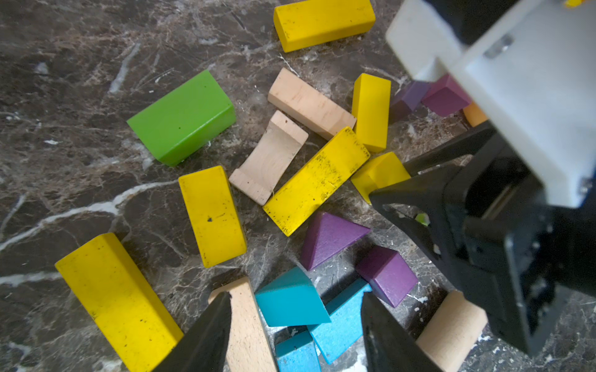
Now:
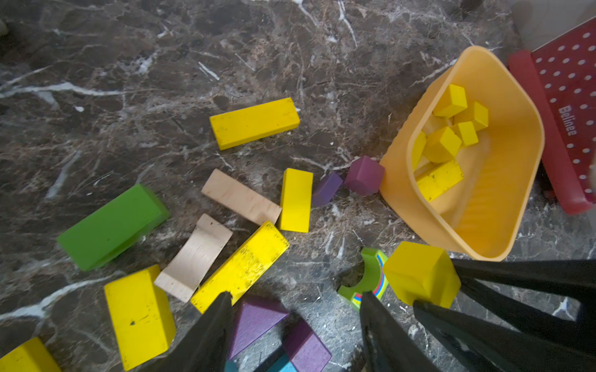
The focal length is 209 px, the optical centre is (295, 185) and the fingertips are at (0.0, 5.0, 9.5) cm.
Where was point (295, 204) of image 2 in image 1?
[371, 114]
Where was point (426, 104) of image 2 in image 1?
out of view
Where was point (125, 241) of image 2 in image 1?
[196, 134]
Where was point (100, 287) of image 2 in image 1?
[169, 189]
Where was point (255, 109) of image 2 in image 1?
[325, 2]
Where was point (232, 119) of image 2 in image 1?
[300, 11]
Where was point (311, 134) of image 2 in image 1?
[384, 41]
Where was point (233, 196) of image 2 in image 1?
[304, 100]
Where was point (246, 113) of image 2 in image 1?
[315, 5]
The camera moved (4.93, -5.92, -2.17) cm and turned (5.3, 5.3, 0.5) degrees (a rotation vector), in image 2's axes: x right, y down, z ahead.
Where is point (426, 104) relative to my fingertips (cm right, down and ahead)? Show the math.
Match in image 1: out of view, so can't triangulate
Depth by eye ≈ 24.5 cm
Right of the camera ≈ 15.4 cm
Down from the camera ≈ -8.9 cm
From the fingertips = (right, down, depth) - fingertips = (15.4, -8.9, 24.5) - (0.0, 5.0, 9.5) = (15.4, -13.9, 15.0) cm
Would closing now pinch that exact spot? no
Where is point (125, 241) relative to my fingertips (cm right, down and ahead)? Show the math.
Match in image 1: (196, 134)
Lens distortion: small
Corrected for the turn = (196, 134) rotated by (-5.3, -5.3, -0.5) degrees = (173, 153)
Disparity in y = 153 - 241 = -88 px
Pixels from centre = 153 - 185 = -32 px
Depth = (focal length × move down - pixels from centre × move ahead) / disparity = (209 × (-5.92) - (-32) × (-2.17)) / (-88) = (-1237.28 - 69.44) / (-88) = -1306.72 / (-88) = 14.8 cm
Right of the camera ≈ -12.0 cm
Down from the camera ≈ 3.7 cm
From the fingertips = (right, down, depth) - fingertips = (-12.0, 3.7, 14.8) - (0.0, 5.0, 9.5) = (-12.0, -1.3, 5.3) cm
Would closing now pinch that exact spot? no
